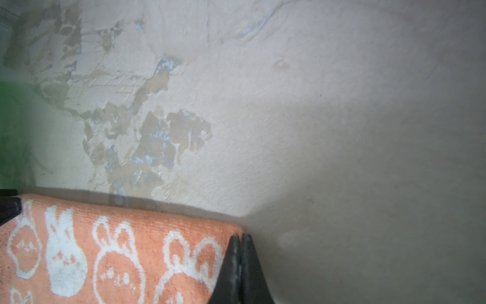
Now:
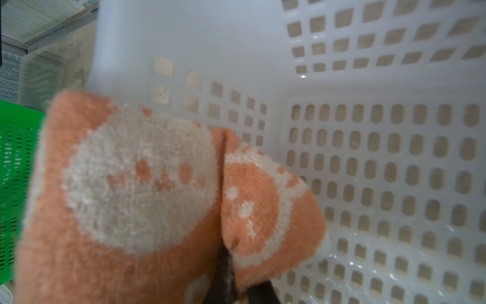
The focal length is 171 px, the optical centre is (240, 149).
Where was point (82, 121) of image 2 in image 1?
moved
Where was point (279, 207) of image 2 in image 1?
moved
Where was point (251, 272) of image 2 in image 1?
moved
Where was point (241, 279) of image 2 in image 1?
moved
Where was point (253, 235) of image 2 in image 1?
moved
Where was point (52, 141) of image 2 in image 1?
moved
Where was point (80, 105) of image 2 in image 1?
moved
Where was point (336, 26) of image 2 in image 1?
out of view
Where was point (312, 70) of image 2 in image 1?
out of view
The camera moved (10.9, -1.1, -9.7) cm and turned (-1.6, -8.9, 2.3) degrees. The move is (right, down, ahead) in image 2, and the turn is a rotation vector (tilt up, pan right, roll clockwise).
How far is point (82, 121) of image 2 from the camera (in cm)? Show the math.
In image 1: it moved, so can't triangulate
Depth: about 5.2 cm
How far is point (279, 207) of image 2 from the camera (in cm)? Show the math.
In image 1: it moved, so can't triangulate
Depth: about 7.2 cm
